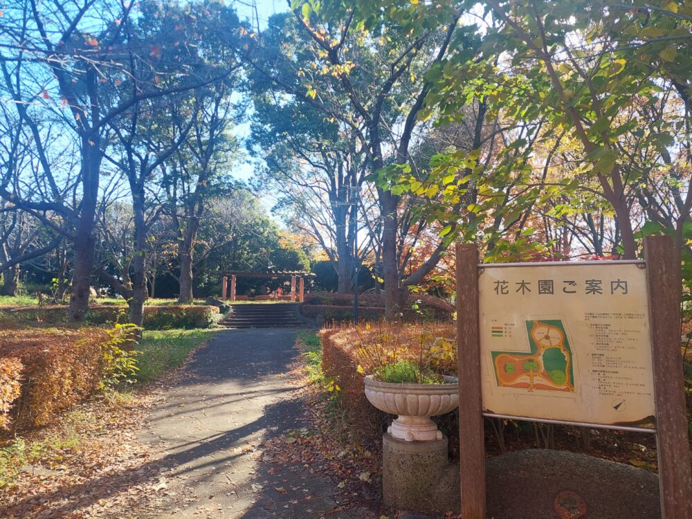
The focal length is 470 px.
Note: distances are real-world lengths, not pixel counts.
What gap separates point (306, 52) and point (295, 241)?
60.7ft

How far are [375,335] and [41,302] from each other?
17076 mm

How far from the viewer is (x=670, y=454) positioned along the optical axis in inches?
97.5

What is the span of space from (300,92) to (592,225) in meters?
9.91

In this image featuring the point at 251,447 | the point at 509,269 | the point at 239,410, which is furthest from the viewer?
the point at 239,410

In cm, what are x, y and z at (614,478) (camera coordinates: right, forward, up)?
(171, 300, -140)

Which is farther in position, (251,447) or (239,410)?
(239,410)

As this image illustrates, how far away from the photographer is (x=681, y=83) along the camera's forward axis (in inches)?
145

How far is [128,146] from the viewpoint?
12383 mm

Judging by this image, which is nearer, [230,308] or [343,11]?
[343,11]

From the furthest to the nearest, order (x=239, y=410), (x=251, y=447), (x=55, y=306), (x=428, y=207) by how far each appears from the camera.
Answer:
(x=55, y=306)
(x=239, y=410)
(x=251, y=447)
(x=428, y=207)

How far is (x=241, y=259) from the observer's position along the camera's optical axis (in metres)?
33.8

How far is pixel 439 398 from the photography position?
349 centimetres

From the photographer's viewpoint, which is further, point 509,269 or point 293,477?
point 293,477

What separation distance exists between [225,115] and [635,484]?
19.0 meters

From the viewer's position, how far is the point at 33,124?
9.45 meters

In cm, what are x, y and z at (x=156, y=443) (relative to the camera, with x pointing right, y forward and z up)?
(-208, 514, -202)

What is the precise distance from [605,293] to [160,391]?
7.04m

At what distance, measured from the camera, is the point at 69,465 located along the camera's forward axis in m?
4.38

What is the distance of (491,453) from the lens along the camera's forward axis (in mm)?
4176

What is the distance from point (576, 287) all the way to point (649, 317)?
1.26ft

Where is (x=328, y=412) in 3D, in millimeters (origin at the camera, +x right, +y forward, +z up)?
(-234, 6246, -2026)

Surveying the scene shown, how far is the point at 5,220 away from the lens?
2075 cm
